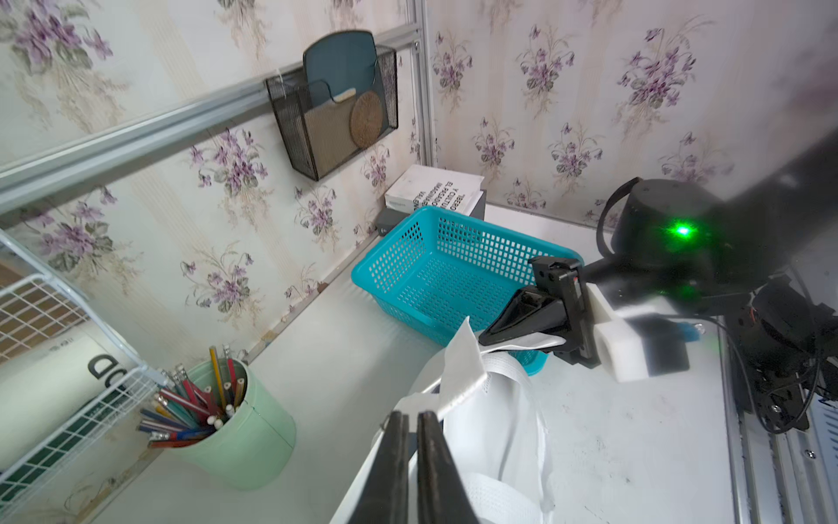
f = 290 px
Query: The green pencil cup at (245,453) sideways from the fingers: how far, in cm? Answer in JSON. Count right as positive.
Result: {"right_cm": -20.3}
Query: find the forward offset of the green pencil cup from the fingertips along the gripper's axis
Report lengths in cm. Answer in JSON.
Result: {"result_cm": 15.6}
